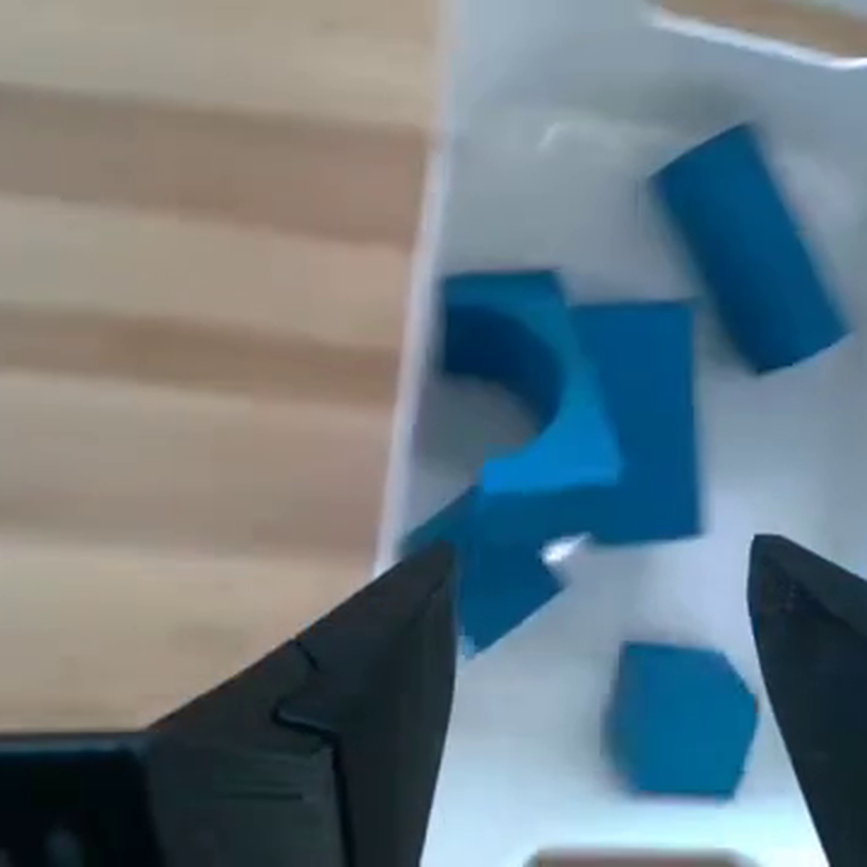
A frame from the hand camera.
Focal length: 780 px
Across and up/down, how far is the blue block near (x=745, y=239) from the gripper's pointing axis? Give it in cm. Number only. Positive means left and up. (-4.5, 3.1)
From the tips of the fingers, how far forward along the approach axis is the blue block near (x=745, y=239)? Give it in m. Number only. 0.121
